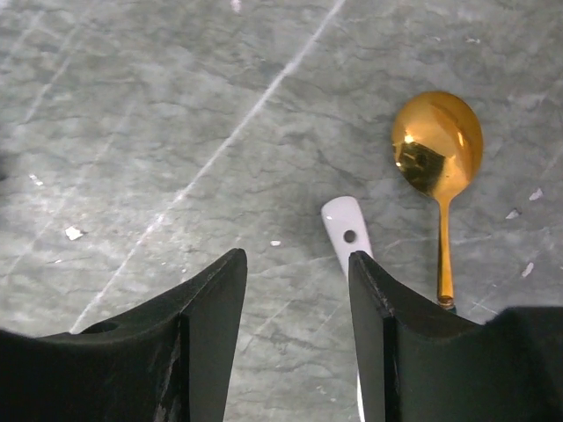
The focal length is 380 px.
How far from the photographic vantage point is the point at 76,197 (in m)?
0.19

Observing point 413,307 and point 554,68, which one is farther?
point 554,68

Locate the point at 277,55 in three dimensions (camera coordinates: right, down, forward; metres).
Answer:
(-0.001, -0.068, 0.168)

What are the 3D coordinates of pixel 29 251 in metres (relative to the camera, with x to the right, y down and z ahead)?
(-0.124, 0.020, 0.198)

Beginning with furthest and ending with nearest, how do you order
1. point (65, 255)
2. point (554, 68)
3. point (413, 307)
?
1. point (65, 255)
2. point (554, 68)
3. point (413, 307)

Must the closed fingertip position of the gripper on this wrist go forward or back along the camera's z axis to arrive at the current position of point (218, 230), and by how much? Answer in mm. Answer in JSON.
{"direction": "forward", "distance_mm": 40}

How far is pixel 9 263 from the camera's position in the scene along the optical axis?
0.655ft

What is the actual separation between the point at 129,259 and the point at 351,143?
0.12 meters

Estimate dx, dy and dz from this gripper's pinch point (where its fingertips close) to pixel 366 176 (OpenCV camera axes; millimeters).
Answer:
(34, -34, 29)

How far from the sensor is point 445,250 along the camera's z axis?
0.18 metres

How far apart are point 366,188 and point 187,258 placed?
94mm

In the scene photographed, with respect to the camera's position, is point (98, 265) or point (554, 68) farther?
point (98, 265)

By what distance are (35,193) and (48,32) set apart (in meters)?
0.07

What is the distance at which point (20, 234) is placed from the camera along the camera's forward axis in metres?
0.20

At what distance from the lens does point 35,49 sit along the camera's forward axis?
174 millimetres

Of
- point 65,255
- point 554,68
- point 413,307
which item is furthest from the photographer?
point 65,255

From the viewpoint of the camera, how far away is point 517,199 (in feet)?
0.58

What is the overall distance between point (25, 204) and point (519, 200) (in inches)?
9.39

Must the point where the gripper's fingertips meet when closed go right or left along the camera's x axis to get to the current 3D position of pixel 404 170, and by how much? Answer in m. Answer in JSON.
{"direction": "right", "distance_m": 0.049}

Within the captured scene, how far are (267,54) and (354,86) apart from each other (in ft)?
0.13

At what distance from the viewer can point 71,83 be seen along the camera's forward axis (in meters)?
0.18

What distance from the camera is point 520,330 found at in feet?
0.10

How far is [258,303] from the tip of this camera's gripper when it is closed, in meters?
0.06

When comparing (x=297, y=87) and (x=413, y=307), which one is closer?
(x=413, y=307)

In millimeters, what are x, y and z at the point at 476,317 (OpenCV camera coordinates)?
(103, 56, 193)

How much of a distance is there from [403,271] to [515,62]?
11.0cm

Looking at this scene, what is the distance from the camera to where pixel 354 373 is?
20.5cm
